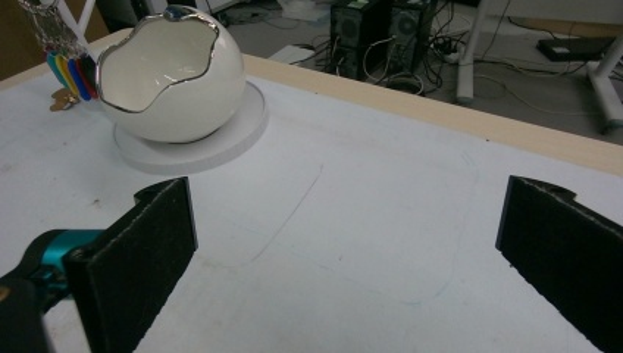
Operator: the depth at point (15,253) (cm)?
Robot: 25.5 cm
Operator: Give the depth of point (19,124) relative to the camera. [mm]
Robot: 381 mm
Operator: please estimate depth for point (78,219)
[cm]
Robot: 27.6 cm
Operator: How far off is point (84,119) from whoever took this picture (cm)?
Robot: 38.2 cm
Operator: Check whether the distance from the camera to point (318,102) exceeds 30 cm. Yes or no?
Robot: yes
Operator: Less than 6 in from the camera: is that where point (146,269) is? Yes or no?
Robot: yes
